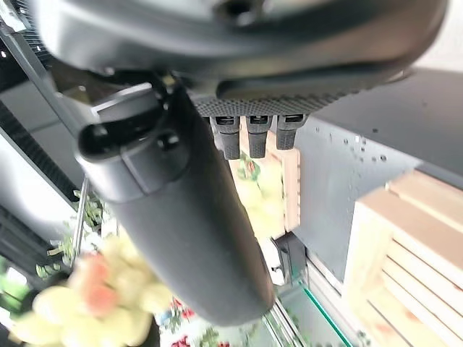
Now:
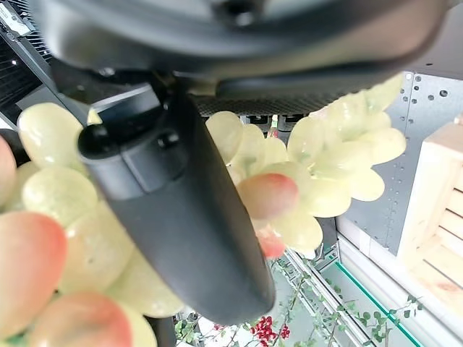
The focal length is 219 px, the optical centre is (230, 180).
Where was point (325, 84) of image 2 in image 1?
on the gripper
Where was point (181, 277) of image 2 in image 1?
on the gripper
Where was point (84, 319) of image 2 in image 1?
out of view
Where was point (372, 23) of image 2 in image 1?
on the gripper
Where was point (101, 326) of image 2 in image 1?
out of view
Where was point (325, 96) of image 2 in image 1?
on the gripper
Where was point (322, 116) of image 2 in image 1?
hidden
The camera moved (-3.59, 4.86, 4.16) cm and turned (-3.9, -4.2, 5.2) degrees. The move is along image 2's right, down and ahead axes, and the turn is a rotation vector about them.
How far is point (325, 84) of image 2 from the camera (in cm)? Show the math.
Same point in image 1: it moves with the camera, so can't triangulate
Depth ≈ 5.5 cm
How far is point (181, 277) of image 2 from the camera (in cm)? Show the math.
Same point in image 1: it moves with the camera, so can't triangulate
Depth ≈ 6.5 cm
